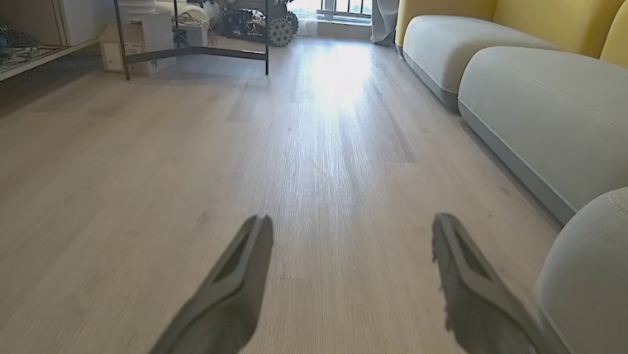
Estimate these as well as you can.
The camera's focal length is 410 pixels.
Along the camera's viewing axis, the spot at (x=159, y=185) is 1.2 meters out.
Looking at the spot at (x=505, y=88) and the spot at (x=597, y=22), the one further back is the spot at (x=597, y=22).
Measured from the camera, the spot at (x=334, y=108) is 1.8 meters away.
Looking through the camera, the spot at (x=378, y=49) is about 3.2 meters away.
As far as I can tell, the spot at (x=393, y=227) is 1.0 meters from the camera.
The z-distance from the camera to the spot at (x=553, y=166) is 1.0 meters.
